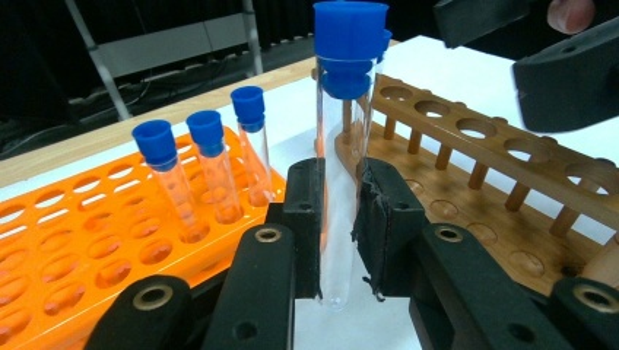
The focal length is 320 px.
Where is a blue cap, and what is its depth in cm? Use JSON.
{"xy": [151, 133], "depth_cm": 13.7}
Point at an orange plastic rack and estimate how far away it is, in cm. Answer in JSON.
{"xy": [91, 229], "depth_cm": 19.1}
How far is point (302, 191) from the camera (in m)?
0.081
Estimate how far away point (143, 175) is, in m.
0.225
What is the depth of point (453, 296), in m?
0.054
